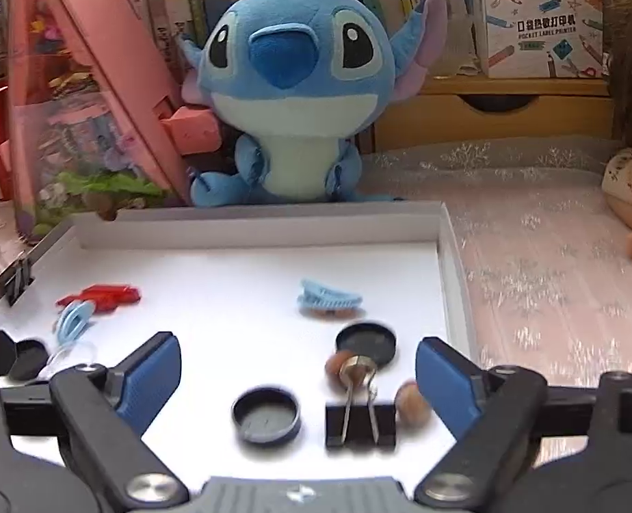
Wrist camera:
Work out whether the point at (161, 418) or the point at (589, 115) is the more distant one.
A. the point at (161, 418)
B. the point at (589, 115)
B
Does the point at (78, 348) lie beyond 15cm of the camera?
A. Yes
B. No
A
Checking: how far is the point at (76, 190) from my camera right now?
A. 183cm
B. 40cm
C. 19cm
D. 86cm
B
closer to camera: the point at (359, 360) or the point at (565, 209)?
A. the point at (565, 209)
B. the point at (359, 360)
B
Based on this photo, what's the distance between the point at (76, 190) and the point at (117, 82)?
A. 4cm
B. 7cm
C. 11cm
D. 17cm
C
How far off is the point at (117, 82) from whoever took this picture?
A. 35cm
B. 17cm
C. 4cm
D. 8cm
A
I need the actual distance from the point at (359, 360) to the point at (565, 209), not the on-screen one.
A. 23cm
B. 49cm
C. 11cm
A
